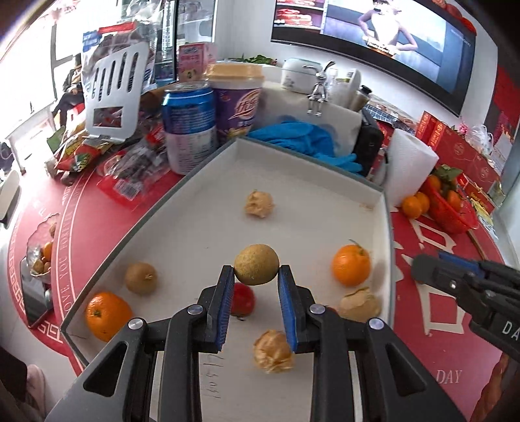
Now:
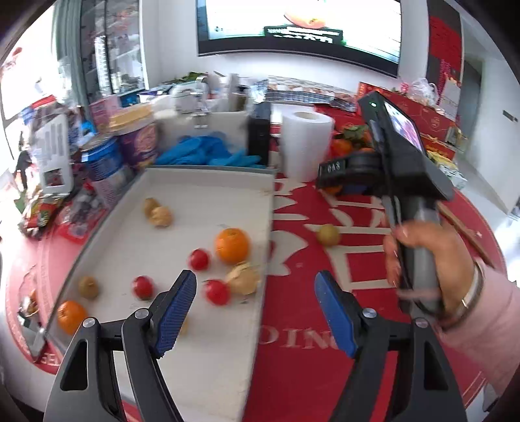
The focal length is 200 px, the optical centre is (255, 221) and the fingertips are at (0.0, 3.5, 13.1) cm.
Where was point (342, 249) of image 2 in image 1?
[427, 287]
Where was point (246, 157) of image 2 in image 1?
[351, 163]
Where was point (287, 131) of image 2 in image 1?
[400, 152]
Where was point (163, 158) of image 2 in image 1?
[259, 133]
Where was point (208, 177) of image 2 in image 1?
[315, 172]
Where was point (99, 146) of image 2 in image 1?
[190, 91]
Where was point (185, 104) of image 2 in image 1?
[300, 82]
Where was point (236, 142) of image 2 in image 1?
[344, 143]
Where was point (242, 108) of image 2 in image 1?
[358, 110]
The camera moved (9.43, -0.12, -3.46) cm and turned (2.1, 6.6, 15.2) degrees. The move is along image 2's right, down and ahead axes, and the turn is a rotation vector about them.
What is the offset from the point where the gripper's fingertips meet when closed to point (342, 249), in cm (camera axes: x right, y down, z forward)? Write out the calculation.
In image 1: (427, 287)
Lens distortion: too large to triangulate
Depth: about 21.3 cm
Right of the camera: about 10.1 cm
Down from the camera: about 3.2 cm
From the fingertips = (right, down, depth) - fingertips = (10.1, 3.2, 21.3) - (0.0, 3.5, 13.1) = (10.1, -0.3, 8.2) cm
Between the fingers? no
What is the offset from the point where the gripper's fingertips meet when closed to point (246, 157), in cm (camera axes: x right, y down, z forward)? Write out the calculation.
In image 1: (351, 163)
Lens distortion: too large to triangulate
Depth: about 30.0 cm
Right of the camera: about -1.3 cm
Down from the camera: about -10.0 cm
From the fingertips = (right, down, depth) - fingertips = (-1.3, -10.0, 30.0) - (0.0, 3.5, 13.1) = (-1.3, -13.5, 16.9) cm
Between the fingers? no
